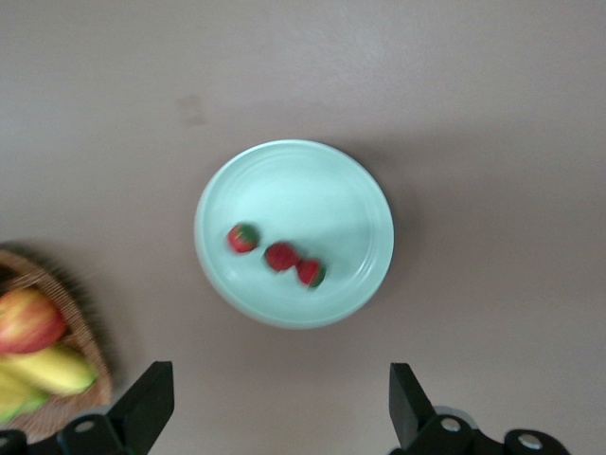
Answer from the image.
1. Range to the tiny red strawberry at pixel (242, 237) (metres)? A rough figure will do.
0.38 m
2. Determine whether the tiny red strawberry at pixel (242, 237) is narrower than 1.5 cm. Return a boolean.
false
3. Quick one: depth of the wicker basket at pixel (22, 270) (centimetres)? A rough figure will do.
40 cm
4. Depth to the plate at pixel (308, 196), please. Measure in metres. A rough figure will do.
0.38 m
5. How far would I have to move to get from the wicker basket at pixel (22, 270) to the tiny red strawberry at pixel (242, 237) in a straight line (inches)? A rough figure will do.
10 in
